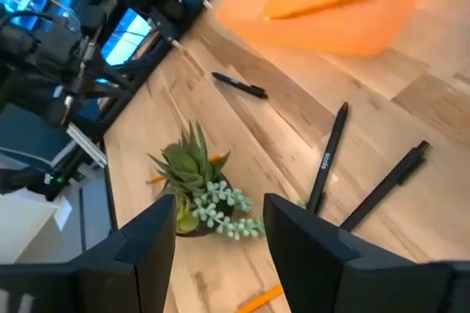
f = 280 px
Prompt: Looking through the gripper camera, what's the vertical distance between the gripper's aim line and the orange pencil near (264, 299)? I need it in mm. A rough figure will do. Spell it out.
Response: one hundred ninety millimetres down

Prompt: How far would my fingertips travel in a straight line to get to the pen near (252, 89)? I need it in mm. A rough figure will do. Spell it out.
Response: three hundred thirty millimetres

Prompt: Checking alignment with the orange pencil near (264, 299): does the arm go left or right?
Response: right

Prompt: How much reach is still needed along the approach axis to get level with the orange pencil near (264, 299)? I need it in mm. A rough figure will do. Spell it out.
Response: one hundred twenty-nine millimetres

